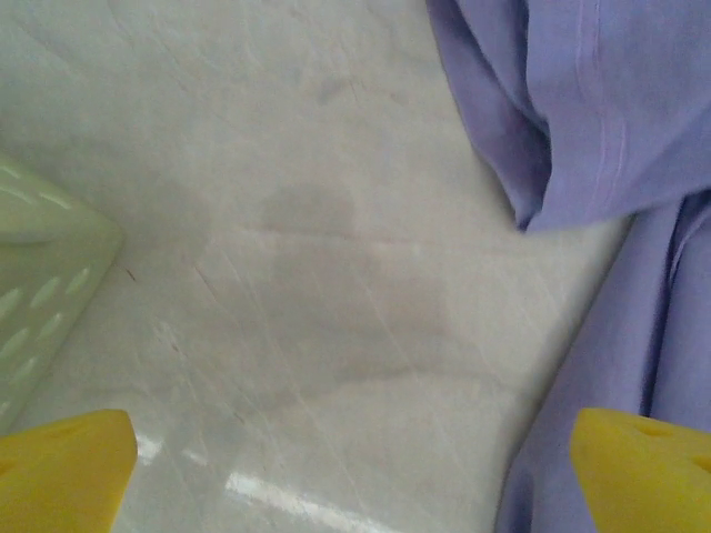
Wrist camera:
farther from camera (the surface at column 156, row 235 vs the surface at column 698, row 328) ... The surface at column 698, row 328.
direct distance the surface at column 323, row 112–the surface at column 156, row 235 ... 0.07 meters.
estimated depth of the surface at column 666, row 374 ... 0.16 meters.
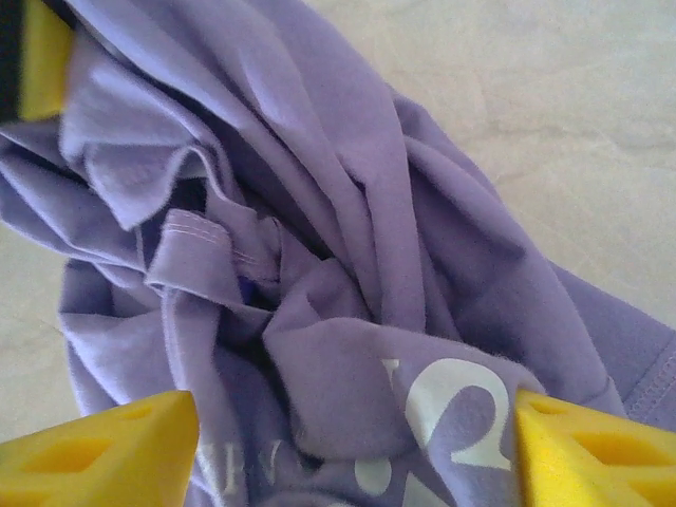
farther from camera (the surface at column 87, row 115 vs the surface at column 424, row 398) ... The surface at column 87, row 115.
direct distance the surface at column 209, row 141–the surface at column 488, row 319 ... 0.11 meters.
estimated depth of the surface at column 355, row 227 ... 0.13 meters.
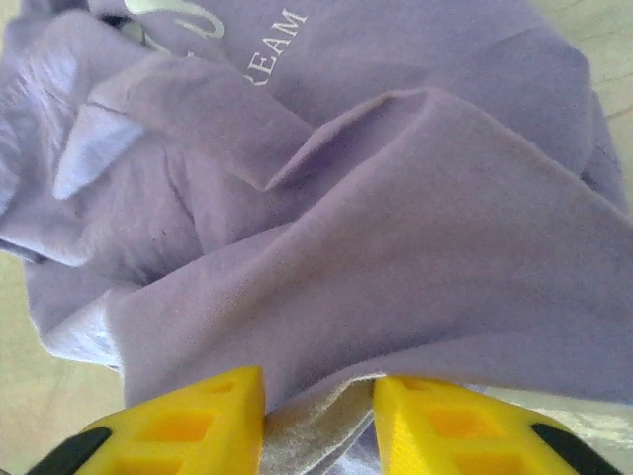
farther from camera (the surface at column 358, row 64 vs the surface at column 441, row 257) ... The surface at column 358, row 64.
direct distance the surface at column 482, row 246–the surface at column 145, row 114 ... 0.09 meters.
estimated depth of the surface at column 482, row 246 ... 0.09 meters.
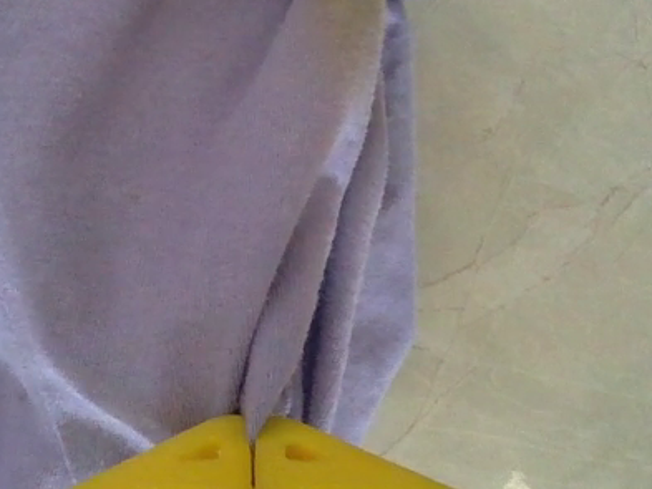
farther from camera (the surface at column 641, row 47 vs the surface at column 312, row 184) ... The surface at column 641, row 47.
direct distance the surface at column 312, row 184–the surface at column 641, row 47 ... 0.18 meters.
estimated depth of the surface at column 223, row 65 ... 0.11 meters.
